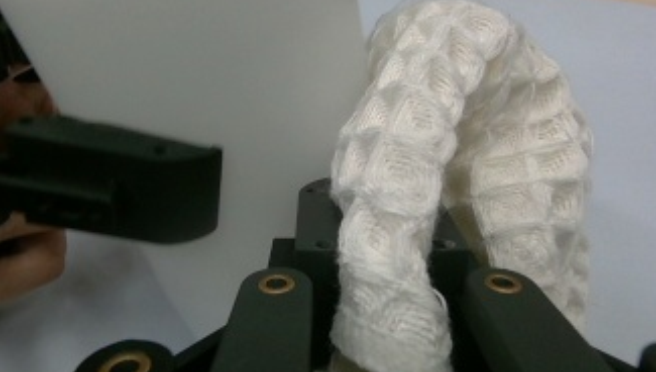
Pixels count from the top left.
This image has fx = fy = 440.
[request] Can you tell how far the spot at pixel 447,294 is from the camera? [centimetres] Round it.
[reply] 8 centimetres
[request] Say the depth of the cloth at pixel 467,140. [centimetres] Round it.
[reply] 11 centimetres
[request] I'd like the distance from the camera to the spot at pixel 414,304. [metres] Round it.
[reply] 0.07 metres
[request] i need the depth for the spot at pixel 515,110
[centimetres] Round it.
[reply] 11 centimetres
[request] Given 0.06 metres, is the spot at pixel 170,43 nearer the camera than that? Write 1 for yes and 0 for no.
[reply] 0
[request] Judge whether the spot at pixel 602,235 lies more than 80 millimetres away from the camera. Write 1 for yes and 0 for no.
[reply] 1
